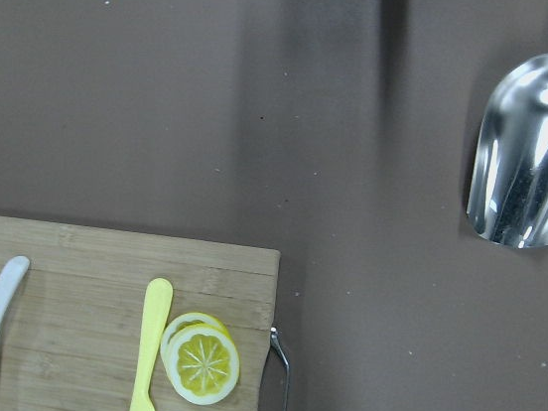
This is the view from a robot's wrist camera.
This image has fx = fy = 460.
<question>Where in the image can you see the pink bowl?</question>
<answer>No pink bowl in view.</answer>
